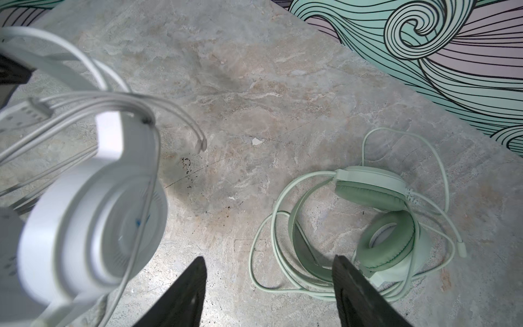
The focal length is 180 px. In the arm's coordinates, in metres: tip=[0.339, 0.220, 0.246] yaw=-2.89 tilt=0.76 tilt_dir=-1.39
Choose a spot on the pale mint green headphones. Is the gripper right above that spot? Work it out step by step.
Pale mint green headphones: pixel (393, 251)
Where the gripper would land: (258, 233)
Offset right in the image ≈ 0.178 m
Offset up in the image ≈ -0.019 m
Image right, in the arm's axes = (cos(yaw), sin(yaw)) = (cos(-2.89), sin(-2.89)) = (-0.969, -0.249)
Image up, in the arm's axes = (-sin(yaw), cos(yaw)) = (0.249, -0.969)
Move = offset right * image right + offset up * image up = 0.178 * (-0.969, -0.249) + (-0.019) * (0.249, -0.969) = (-0.177, -0.026) m
Target = tip + move = (0.339, 0.220) + (-0.177, -0.026) = (0.162, 0.194) m
Distance to move = sqrt((-0.177)^2 + (-0.026)^2) = 0.179 m
Lined up (within 0.02 m)? 0.179 >= 0.02, so no
